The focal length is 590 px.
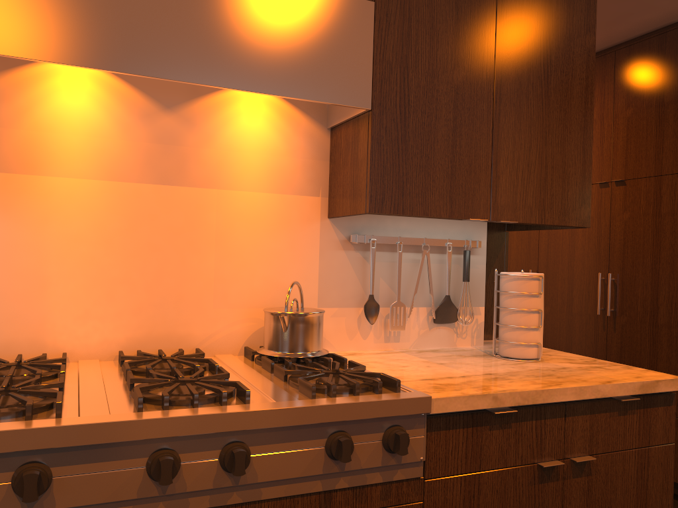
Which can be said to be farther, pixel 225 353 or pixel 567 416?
pixel 225 353

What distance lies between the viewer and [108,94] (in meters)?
1.72

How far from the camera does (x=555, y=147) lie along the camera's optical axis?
2.02 meters

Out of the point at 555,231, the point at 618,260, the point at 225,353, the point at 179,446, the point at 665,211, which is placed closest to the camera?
the point at 179,446

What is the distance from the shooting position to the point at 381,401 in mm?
1323

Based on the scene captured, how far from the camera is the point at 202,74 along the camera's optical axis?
1521 mm

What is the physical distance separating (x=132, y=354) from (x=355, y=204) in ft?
2.65

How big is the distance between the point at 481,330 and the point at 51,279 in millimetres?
1510

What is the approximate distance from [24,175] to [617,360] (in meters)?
3.23

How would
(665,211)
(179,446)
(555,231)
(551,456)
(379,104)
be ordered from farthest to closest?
1. (555,231)
2. (665,211)
3. (379,104)
4. (551,456)
5. (179,446)

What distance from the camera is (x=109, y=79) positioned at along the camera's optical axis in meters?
1.72

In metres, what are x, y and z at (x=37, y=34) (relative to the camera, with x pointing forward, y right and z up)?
(1.37, -0.70, 0.51)

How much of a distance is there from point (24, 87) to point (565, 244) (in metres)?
3.27

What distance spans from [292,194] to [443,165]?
501 mm

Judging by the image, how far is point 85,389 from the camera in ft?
4.41

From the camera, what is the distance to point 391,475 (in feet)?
4.48

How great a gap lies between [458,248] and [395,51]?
799 mm

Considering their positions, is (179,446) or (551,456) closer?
(179,446)

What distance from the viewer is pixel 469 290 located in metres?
2.18

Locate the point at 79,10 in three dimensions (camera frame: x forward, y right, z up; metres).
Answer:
(1.40, -0.62, 0.58)

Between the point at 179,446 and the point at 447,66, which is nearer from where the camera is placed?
the point at 179,446

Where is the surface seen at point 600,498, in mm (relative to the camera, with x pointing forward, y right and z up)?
(1647, 734, -686)

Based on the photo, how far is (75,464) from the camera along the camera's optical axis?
1085mm
